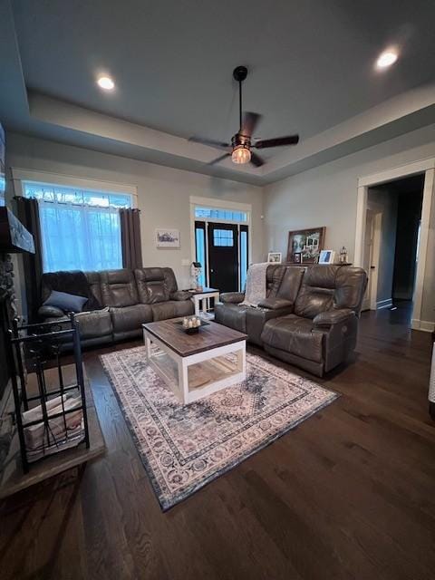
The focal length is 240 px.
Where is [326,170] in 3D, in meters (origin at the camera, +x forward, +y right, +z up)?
(4.62, 2.11, 2.30)

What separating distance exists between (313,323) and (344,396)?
776 millimetres

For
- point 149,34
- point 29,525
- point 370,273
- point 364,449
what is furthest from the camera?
point 370,273

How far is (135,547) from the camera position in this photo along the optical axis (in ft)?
3.35

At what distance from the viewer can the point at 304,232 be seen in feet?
16.5

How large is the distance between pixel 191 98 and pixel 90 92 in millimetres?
1243

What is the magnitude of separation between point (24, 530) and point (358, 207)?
17.3 feet

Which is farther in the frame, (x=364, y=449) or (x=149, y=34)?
(x=149, y=34)

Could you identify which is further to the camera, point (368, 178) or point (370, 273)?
point (370, 273)

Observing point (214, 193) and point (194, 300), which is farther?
point (214, 193)

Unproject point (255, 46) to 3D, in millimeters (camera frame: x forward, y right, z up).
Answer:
(2348, 370, 2391)

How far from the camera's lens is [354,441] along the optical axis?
1569mm

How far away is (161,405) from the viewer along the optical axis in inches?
77.1

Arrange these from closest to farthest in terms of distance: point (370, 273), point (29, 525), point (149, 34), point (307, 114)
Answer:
point (29, 525)
point (149, 34)
point (307, 114)
point (370, 273)

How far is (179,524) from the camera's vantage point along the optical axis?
1107 mm

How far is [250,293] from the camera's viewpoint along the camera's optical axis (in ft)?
12.1

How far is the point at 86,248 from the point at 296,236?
4.11 meters

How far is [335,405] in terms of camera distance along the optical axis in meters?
1.94

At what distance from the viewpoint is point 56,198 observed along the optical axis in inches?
143

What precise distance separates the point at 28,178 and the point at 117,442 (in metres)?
3.79

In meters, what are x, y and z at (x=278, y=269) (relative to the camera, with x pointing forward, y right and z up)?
(3.61, 0.92, 0.31)

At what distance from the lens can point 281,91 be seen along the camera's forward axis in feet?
9.87

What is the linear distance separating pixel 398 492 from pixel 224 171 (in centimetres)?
506
